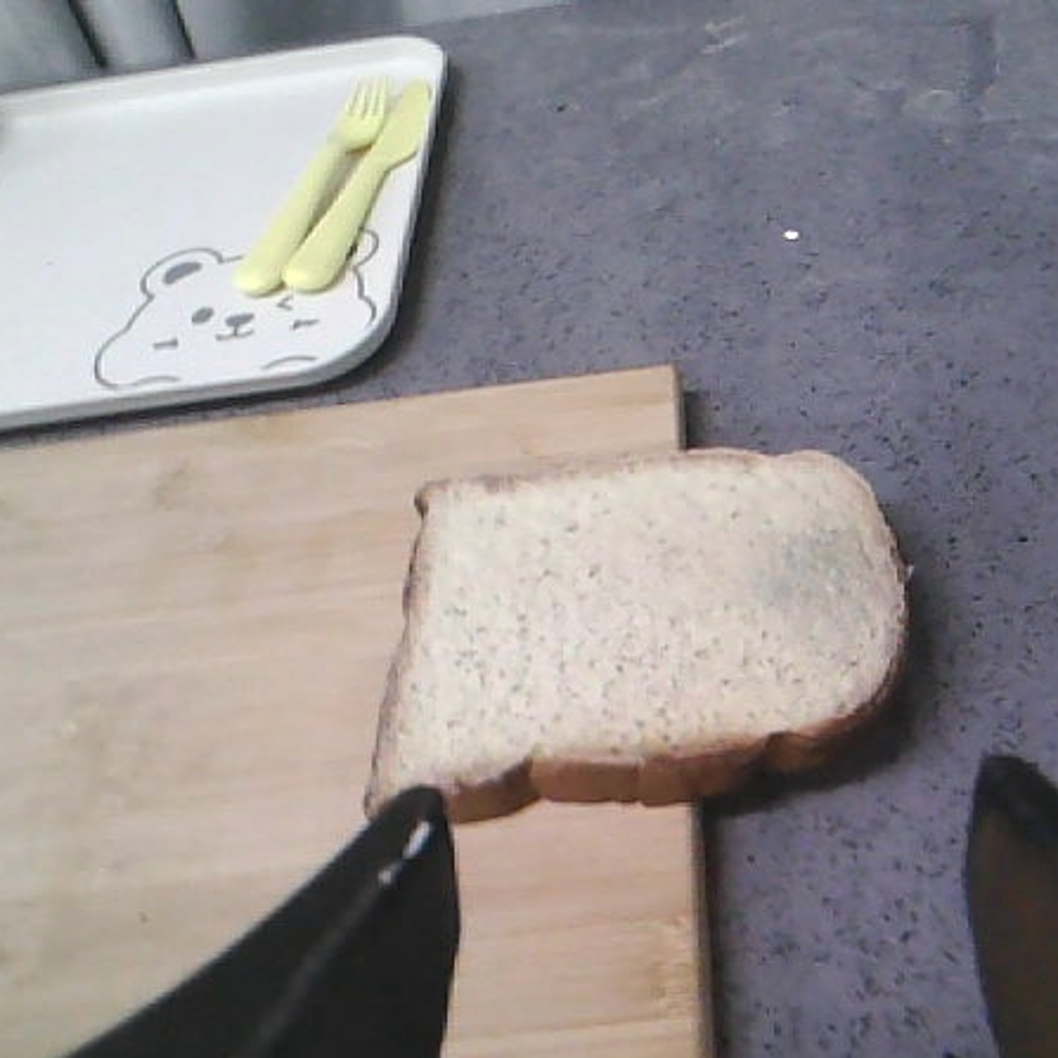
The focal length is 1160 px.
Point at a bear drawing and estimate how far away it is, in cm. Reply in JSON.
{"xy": [192, 330], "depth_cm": 48.0}
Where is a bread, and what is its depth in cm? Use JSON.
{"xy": [644, 628], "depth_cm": 30.7}
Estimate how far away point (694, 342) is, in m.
0.435
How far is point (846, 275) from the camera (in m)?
0.448
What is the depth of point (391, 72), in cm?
60.4
